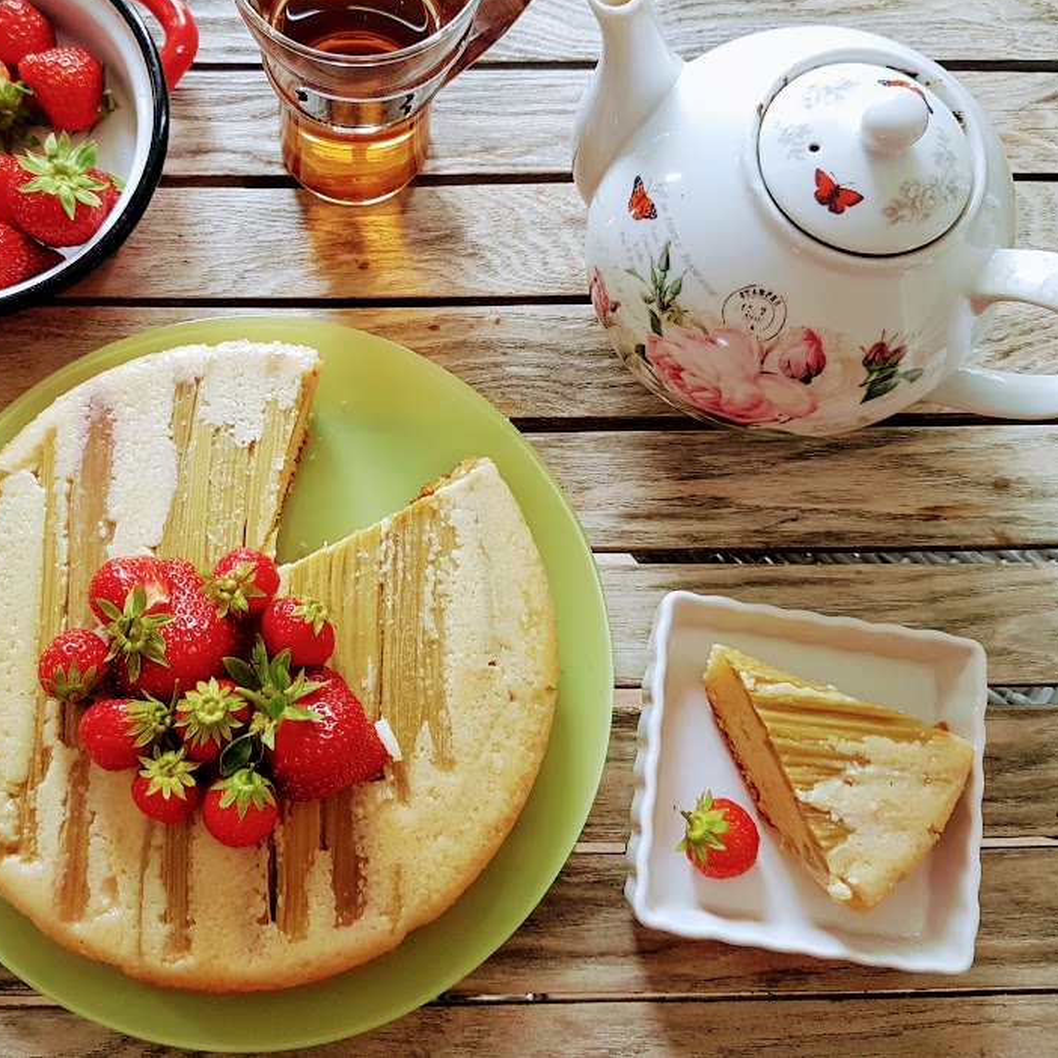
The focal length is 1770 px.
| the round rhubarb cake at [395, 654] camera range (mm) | 646 |
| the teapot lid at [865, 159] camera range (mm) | 557 |
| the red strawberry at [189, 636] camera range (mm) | 615 |
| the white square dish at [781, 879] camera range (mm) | 658 |
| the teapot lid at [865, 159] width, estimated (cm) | 7.0 |
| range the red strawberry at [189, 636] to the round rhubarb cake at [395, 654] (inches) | 3.1 |
